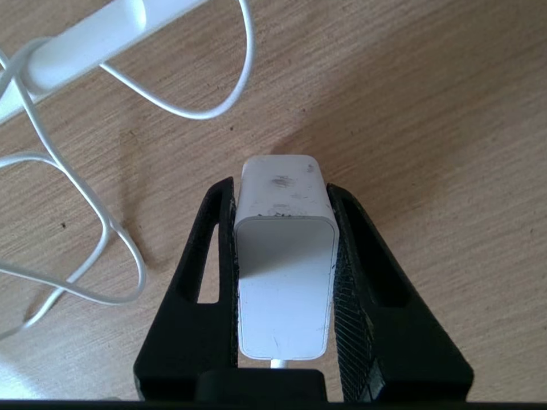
Prompt: Next: depth of the spot at pixel (449, 330) minus depth of the adapter located at (285, 250). Give it in inches. Tell me briefly.
Response: Something like 1.9 inches.

Prompt: Next: depth of the spot at pixel (397, 251) minus depth of the spot at pixel (198, 238). Give it in inches. Tell me briefly.
Response: Something like 1.9 inches.

Prompt: Next: depth of the spot at pixel (54, 203) minus depth of the spot at pixel (313, 284). Give it in inches. Tell me briefly.
Response: Something like 1.8 inches.

Prompt: Looking at this photo, what's the depth of the spot at pixel (222, 150)? Give it in inches. Tell me briefly.
Response: The spot at pixel (222, 150) sits about 5.7 inches away.

Prompt: So how far away from us is the spot at pixel (515, 113) in this picture? Give it in inches. Tell me briefly.
Response: Roughly 5.4 inches.

